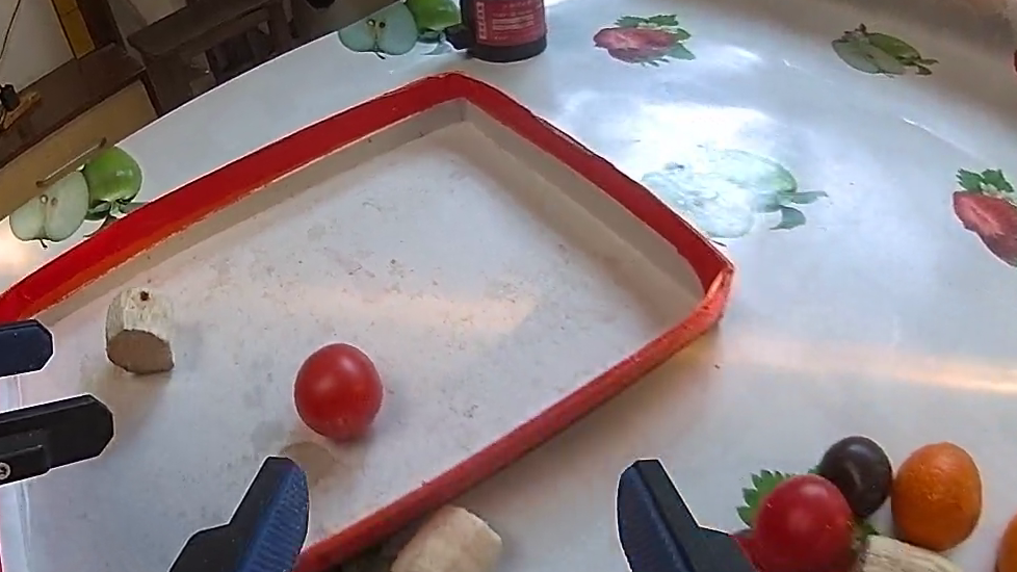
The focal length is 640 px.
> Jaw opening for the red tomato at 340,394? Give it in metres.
0.031 m
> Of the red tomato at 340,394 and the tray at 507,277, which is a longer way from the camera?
The tray
